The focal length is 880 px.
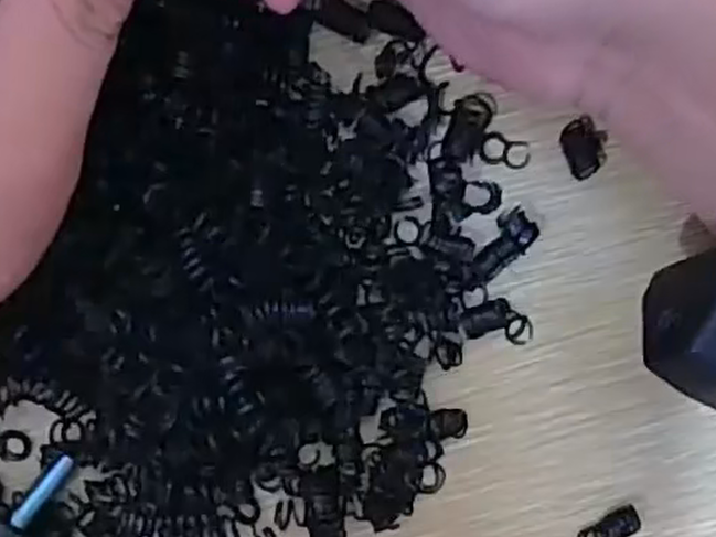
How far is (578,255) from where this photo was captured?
0.244 metres

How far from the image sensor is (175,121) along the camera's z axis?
21.9 centimetres

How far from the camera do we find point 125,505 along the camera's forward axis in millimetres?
230

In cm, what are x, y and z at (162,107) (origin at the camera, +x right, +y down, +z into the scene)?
(-4.7, -3.8, 21.9)

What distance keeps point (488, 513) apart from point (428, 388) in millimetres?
40

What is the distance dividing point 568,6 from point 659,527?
0.148 meters

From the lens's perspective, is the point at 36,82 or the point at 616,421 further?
the point at 616,421

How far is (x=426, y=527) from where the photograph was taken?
23.9cm

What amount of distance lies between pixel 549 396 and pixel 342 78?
0.338 feet

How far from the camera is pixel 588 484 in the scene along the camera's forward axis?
24.2 cm

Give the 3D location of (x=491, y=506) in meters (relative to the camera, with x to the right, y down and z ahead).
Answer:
(0.038, 0.067, 0.240)

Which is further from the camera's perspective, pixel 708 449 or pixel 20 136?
pixel 708 449

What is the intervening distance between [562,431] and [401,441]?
4.6 centimetres

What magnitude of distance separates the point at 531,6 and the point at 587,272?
90 millimetres

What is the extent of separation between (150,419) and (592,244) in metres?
0.128

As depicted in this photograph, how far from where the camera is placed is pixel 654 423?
241mm

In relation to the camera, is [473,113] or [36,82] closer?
[36,82]

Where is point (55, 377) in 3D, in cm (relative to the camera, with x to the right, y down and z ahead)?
(-7.5, 2.8, 22.1)

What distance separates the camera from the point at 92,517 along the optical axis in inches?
9.09

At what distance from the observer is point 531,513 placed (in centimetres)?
24.1

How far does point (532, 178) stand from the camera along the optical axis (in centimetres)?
24.3
